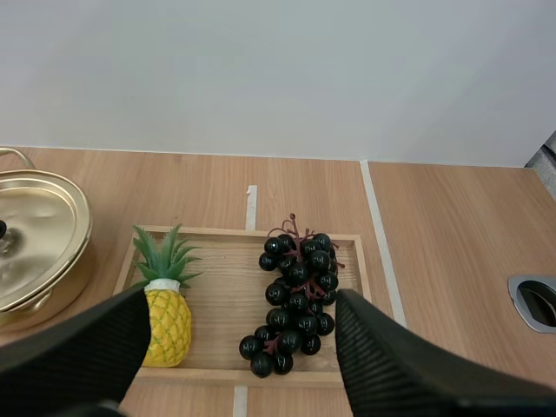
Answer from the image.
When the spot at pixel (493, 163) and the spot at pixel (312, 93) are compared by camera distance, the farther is the spot at pixel (493, 163).
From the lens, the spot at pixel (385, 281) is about 15.2 inches away.
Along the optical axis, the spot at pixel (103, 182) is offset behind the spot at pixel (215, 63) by 2.6 inches.
